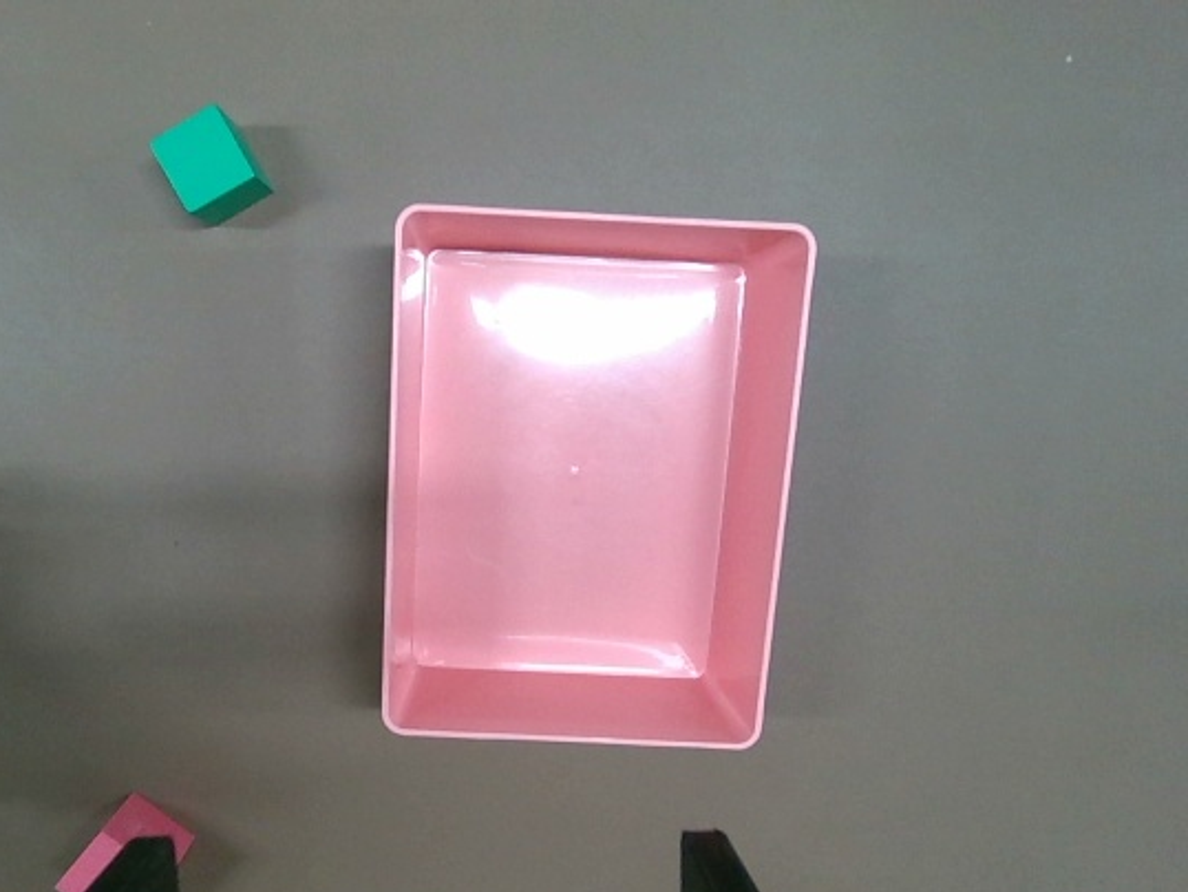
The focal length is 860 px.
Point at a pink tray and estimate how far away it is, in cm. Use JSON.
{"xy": [597, 369], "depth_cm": 59.5}
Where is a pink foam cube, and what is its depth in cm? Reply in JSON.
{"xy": [135, 818], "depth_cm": 64.4}
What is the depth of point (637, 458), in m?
0.61
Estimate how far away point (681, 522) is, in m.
0.62
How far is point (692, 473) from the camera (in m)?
0.61
